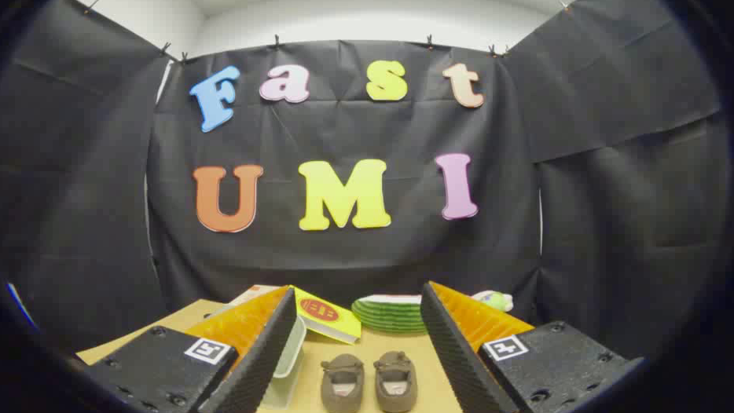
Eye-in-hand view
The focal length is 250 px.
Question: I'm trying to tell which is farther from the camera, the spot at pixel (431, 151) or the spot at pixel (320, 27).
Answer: The spot at pixel (320, 27)

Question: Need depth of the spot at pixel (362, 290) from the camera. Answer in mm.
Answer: 956 mm

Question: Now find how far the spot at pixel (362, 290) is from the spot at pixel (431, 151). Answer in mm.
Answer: 708 mm

